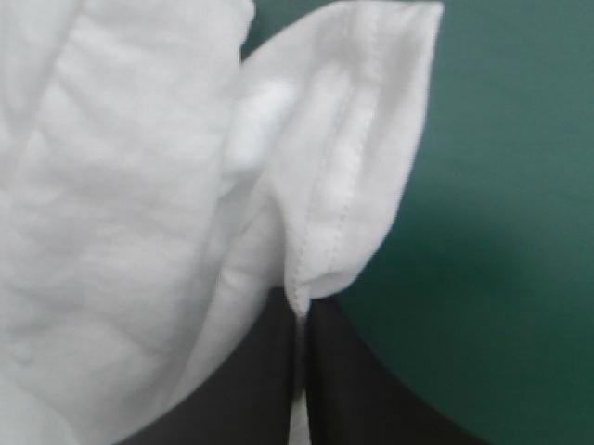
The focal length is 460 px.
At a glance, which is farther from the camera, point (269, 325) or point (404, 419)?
point (269, 325)

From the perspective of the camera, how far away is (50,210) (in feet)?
0.32

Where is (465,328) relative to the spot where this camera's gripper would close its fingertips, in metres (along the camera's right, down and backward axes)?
(0.044, 0.002, 0.000)

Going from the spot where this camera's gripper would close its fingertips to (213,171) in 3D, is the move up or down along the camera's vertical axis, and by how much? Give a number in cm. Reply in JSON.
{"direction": "up", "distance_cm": 3.9}

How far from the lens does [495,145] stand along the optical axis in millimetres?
108

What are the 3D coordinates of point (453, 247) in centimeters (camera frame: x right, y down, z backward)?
(4.0, 1.2, -11.6)

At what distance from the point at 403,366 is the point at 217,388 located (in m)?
0.07

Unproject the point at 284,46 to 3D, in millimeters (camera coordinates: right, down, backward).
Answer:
(-3, -35, -104)

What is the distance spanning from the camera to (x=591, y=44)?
10.1 cm

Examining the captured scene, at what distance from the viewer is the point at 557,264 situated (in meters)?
0.12

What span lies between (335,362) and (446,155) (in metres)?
0.06

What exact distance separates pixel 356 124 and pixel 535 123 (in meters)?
0.04

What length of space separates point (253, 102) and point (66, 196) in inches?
1.80

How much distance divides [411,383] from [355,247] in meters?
0.05

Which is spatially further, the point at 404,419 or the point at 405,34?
the point at 405,34

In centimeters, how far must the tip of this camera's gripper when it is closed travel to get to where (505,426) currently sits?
6.6

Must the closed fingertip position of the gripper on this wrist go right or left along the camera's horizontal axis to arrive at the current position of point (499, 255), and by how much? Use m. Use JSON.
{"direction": "right", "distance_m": 0.050}

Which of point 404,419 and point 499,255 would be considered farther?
point 499,255

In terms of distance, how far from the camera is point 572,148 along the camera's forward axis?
10.8cm

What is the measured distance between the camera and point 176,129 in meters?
0.10

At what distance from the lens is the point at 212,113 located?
10.2 centimetres

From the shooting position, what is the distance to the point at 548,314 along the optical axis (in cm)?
12.0

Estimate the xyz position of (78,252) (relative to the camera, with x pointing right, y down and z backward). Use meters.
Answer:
(-0.048, 0.012, -0.103)

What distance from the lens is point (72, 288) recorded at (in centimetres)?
10.6

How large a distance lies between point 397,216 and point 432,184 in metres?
0.01
